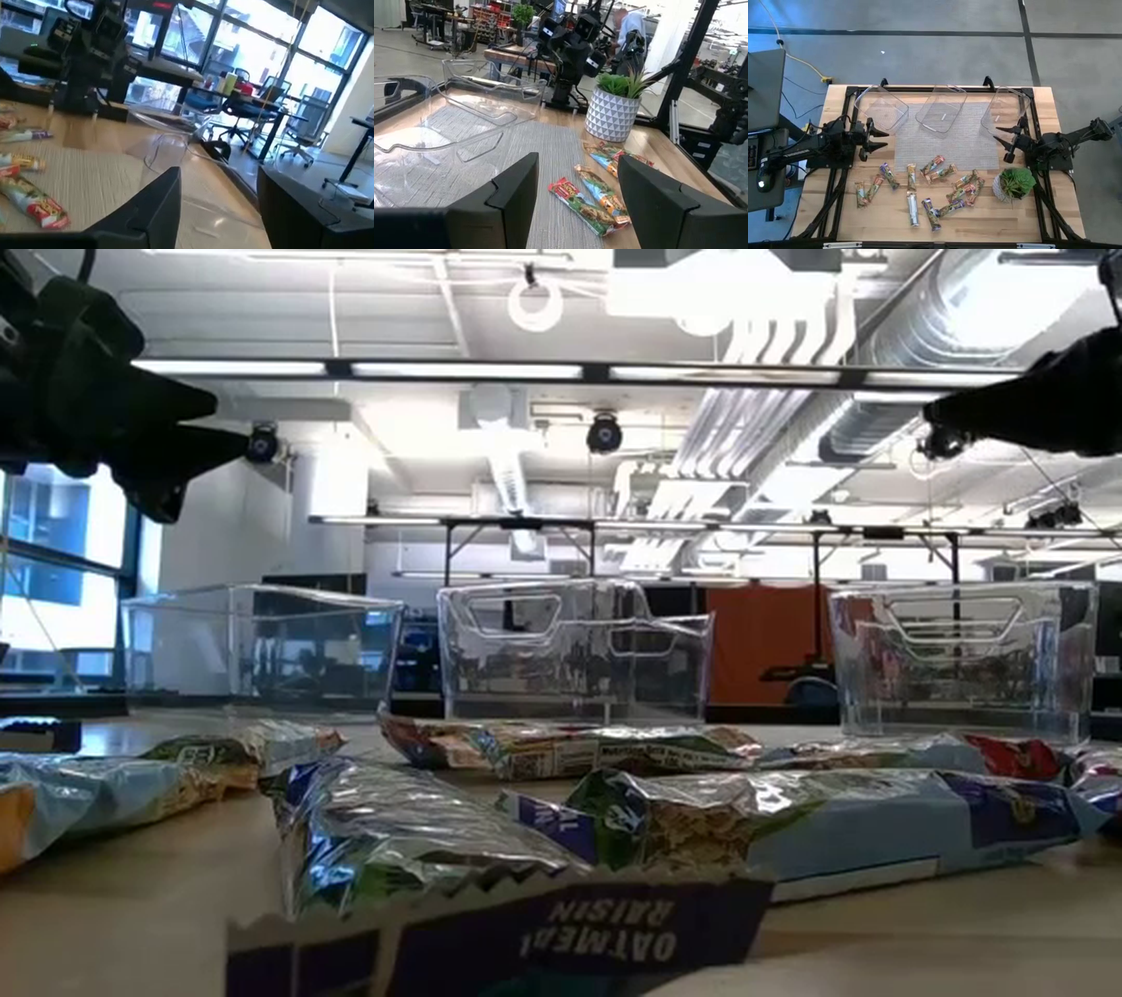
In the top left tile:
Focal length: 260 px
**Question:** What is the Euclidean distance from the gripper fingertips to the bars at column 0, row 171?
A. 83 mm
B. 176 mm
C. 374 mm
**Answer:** C

